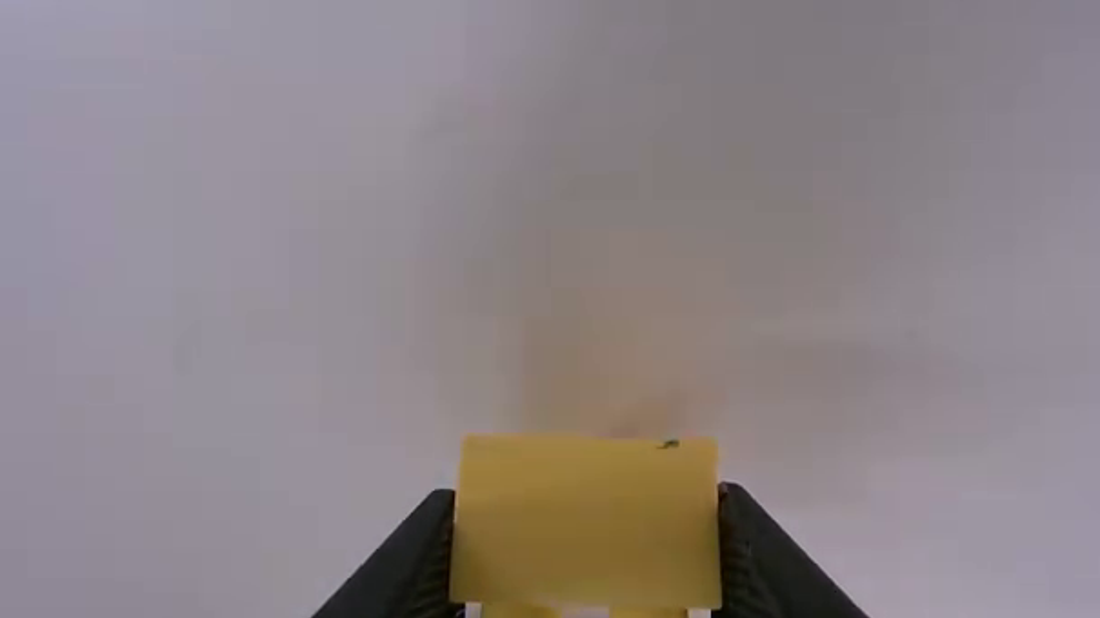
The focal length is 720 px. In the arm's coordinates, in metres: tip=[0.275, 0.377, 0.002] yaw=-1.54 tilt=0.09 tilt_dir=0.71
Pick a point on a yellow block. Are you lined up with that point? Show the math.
Yellow block: at (588, 526)
Going straight down, the gripper lands at: (587, 527)
Error right in the image ≈ 0.001 m
Error up in the image ≈ 0.006 m
Image right, in the arm's axes = (cos(yaw), sin(yaw)) = (cos(-1.54), sin(-1.54)) = (0.031, -1.000)
Image up, in the arm's axes = (-sin(yaw), cos(yaw)) = (1.000, 0.031)
Move = error right * image right + error up * image up = 0.001 * (0.031, -1.000) + 0.006 * (1.000, 0.031) = (0.006, -0.001) m
New position = tip + move = (0.275, 0.377) + (0.006, -0.001) = (0.281, 0.376) m
Length of the move = sqrt(0.006^2 + (-0.001)^2) = 0.006 m
Lined up (within 0.02 m)? 0.006 < 0.02, so yes
